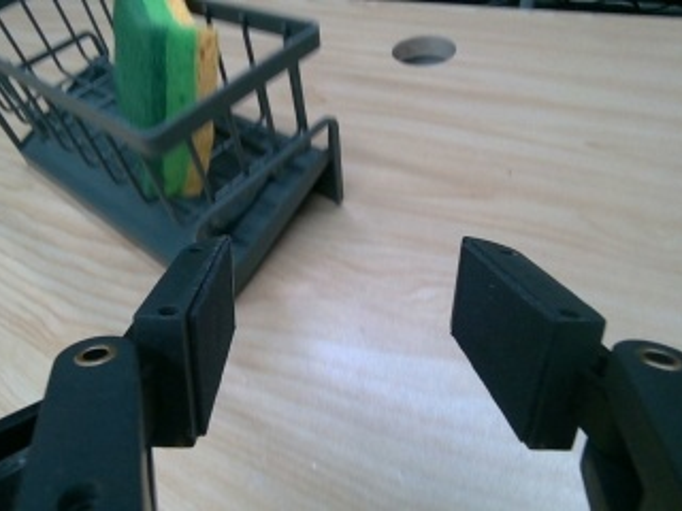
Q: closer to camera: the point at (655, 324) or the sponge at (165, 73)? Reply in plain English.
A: Measured from the camera, the closer of the point at (655, 324) and the sponge at (165, 73) is the sponge at (165, 73).
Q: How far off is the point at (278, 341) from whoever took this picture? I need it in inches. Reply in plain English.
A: From where the picture was taken, the point at (278, 341) is about 8.4 in away.
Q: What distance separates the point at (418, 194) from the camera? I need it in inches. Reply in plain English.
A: The point at (418, 194) is at a depth of 10.5 in.
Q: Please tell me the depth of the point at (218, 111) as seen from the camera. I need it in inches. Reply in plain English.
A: The range from the camera to the point at (218, 111) is 6.5 in.
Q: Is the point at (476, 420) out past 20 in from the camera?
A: nope
